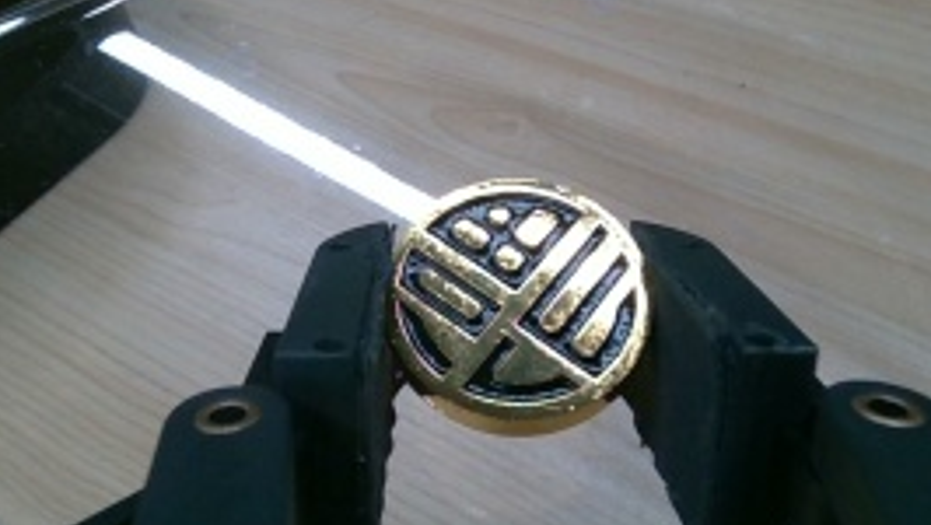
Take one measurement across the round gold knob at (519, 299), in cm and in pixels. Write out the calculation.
Actual size ≈ 3.1 cm
Edges: (519, 183), (519, 432)
Apparent size = 432 - 183 = 249 px
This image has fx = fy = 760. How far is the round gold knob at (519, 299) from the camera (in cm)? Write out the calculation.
Distance from the camera = focal length * actual size / apparent size = 760 * 3.1 / 249 = 9.5 cm
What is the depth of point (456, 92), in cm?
25.0
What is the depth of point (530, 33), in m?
0.27
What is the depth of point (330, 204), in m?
0.22
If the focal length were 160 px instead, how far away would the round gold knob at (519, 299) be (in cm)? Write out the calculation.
Distance from the camera = focal length * actual size / apparent size = 160 * 3.1 / 249 = 2.0 cm
